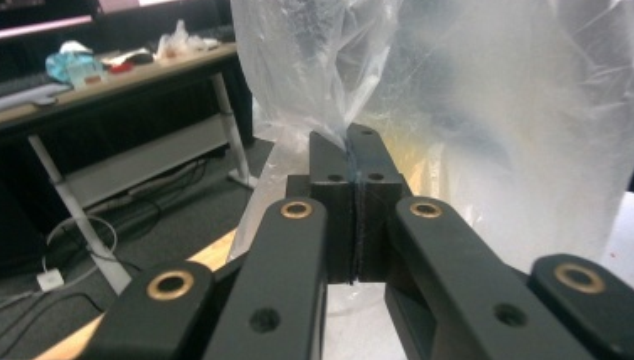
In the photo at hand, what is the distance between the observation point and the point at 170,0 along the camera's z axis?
1403 mm

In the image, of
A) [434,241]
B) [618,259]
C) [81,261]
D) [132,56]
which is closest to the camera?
[434,241]

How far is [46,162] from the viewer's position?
4.218 feet

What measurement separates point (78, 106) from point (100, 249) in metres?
0.796

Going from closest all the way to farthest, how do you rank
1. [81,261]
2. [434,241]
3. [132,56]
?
[434,241]
[132,56]
[81,261]

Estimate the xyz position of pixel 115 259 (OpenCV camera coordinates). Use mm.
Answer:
(-808, 320, 1466)

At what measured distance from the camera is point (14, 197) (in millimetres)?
1320

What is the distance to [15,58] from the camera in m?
1.231

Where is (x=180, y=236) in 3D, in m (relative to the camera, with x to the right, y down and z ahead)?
(-0.593, 0.246, 1.597)

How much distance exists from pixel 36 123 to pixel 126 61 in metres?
0.427

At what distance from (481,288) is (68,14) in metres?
1.578

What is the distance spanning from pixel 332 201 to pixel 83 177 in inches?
64.06

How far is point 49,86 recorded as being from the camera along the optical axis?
1.042m

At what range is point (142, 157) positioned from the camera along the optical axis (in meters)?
1.581

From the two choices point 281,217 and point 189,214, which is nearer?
point 281,217

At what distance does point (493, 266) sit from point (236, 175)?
1913mm

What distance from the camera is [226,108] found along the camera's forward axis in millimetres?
1717

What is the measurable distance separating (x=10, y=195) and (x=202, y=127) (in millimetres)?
765

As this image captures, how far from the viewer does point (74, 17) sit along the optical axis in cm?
125.6

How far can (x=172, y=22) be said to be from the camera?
148.0 cm

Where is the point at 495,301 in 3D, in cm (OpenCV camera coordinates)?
(2.7, 1.8, 5.5)

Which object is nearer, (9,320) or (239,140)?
(9,320)

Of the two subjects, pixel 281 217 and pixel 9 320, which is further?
pixel 9 320
